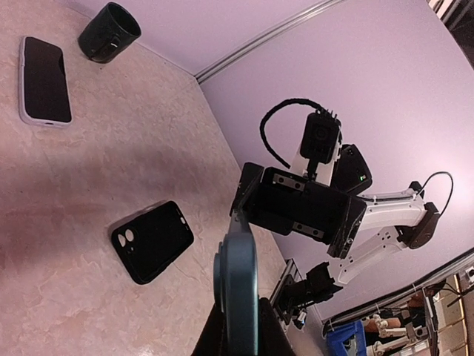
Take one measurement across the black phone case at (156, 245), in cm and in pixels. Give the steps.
Actual span: about 7.7 cm
Edges: (139, 215), (168, 265)
Span in the image = sqrt((168 - 139)^2 + (265 - 215)^2) = 58 px
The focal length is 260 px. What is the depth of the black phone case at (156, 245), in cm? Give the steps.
Distance = focal length * actual span / span in the image = 260 * 7.7 / 58 = 34.5 cm
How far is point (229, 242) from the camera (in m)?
0.066
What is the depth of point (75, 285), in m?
0.206
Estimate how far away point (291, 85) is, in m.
0.840
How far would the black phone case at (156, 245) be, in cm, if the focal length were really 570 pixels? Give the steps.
Distance = focal length * actual span / span in the image = 570 * 7.7 / 58 = 75.7 cm
